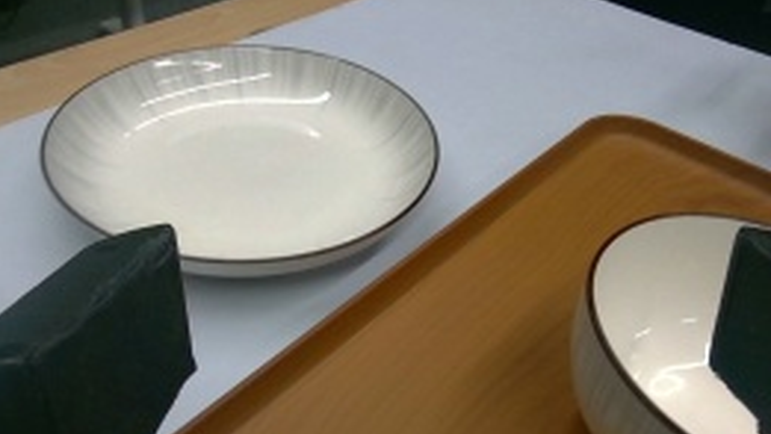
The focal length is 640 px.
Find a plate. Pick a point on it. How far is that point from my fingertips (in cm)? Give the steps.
Where the fingertips would meet: pixel (436, 267), depth ≈ 10.8 cm
Plate: pixel (237, 155), depth ≈ 33.6 cm
Ahead = object depth - fingertip depth = 33.6 - 10.8 = 22.8 cm
Right of the fingertips ≈ -9.4 cm
Down from the fingertips ≈ -6.9 cm
Straight-line distance = √(ahead² + right² + down²) = √(22.8² + (-9.4)² + (-6.9)²) = 25.6 cm
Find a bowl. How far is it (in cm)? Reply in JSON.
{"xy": [683, 370], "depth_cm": 24.3}
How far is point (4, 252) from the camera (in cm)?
27.6
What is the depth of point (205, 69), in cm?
35.5
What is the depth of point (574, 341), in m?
0.201
